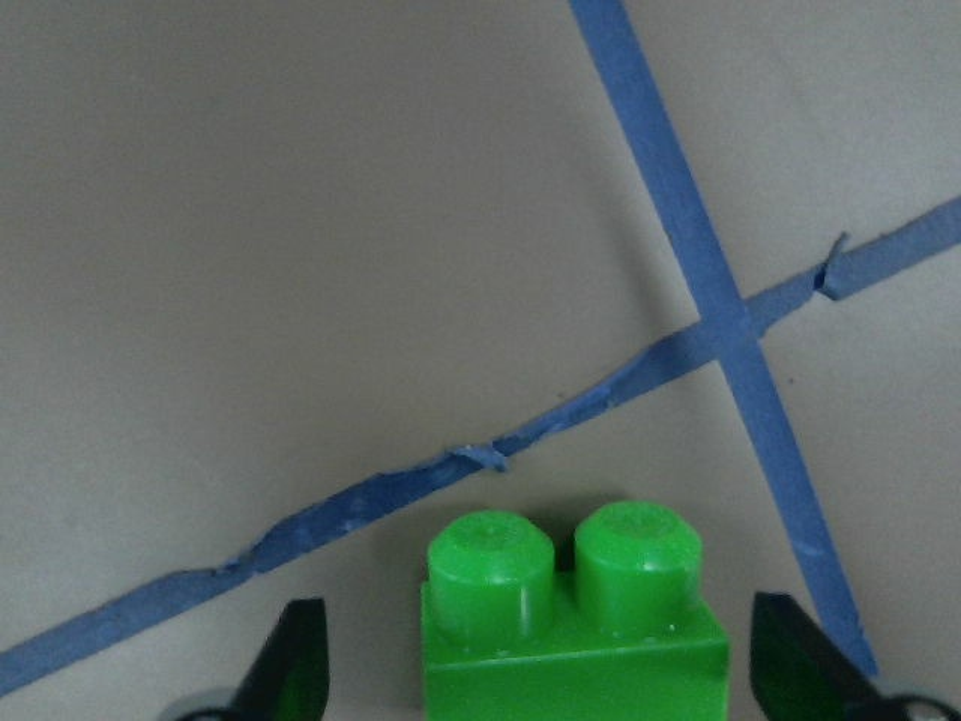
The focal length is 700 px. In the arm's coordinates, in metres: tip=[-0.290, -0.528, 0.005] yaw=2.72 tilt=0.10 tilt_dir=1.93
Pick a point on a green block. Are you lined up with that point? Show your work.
Green block: at (616, 639)
Where the gripper would land: (534, 611)
Gap right in the image ≈ 0.014 m
Gap up in the image ≈ 0.003 m
Image right, in the arm's axes = (cos(yaw), sin(yaw)) = (cos(2.72), sin(2.72)) = (-0.912, 0.409)
Image up, in the arm's axes = (-sin(yaw), cos(yaw)) = (-0.409, -0.912)
Move = gap right × image right + gap up × image up = 0.014 × (-0.912, 0.409) + 0.003 × (-0.409, -0.912) = (-0.014, 0.003) m
New position = tip + move = (-0.290, -0.528) + (-0.014, 0.003) = (-0.304, -0.525) m
Distance to move = √((-0.014)² + 0.003²) = 0.014 m
Lined up (within 0.02 m)? 0.014 < 0.02, so yes
